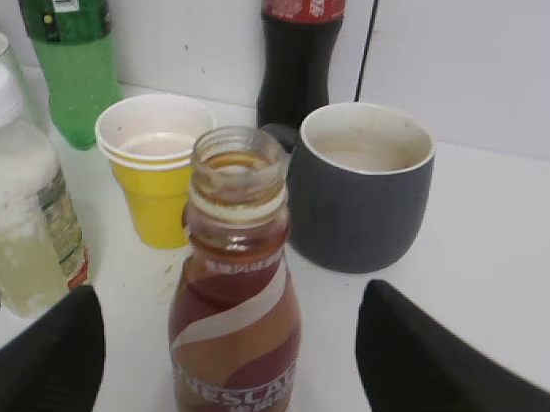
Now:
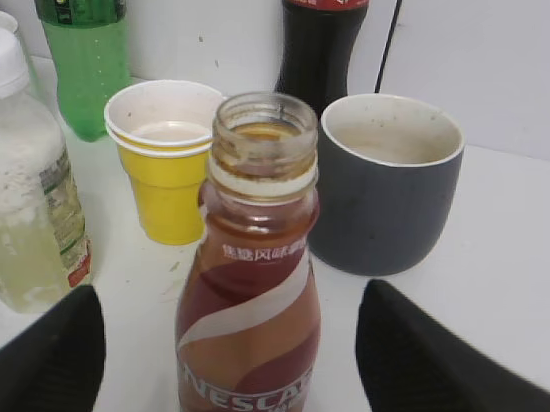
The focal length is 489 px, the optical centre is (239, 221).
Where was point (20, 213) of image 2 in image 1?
[20, 228]
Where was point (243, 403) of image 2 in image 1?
[232, 398]
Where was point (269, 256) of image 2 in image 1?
[247, 269]
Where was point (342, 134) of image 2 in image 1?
[321, 142]
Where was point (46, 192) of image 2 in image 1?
[44, 208]
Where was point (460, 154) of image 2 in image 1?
[431, 159]
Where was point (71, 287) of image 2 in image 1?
[70, 291]
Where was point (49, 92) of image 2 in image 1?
[41, 102]
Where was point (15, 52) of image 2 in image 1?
[9, 85]
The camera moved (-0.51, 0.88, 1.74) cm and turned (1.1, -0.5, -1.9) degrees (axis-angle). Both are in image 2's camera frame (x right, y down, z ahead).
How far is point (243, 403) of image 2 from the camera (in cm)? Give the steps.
Same point in image 1: (232, 398)
Lens distortion: small
With the camera's turn undone = (232, 398) rotated by (-1.1, 0.5, 1.9) degrees = (230, 408)
Shift in x = 230 − 243 = -13 px
Pixels from centre = 230 − 239 = -9 px
Depth = (focal length × move right − pixels from centre × move ahead) / shift = (489 × (-0.51) − (-9) × 1.74) / (-13) = (-249.39 − (-15.66)) / (-13) = -233.73 / (-13) = 18.0 cm
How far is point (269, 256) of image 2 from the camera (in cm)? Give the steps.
Same point in image 1: (247, 269)
Lens distortion: small
With the camera's turn undone = (247, 269) rotated by (-1.1, 0.5, 1.9) degrees = (250, 279)
Shift in y = 279 − 256 = 23 px
Pixels from centre = 279 − 221 = 58 px
Depth = (focal length × move down − pixels from centre × move ahead) / shift = (489 × 0.88 − 58 × 1.74) / 23 = (430.32 − 100.92) / 23 = 329.4 / 23 = 14.3 cm
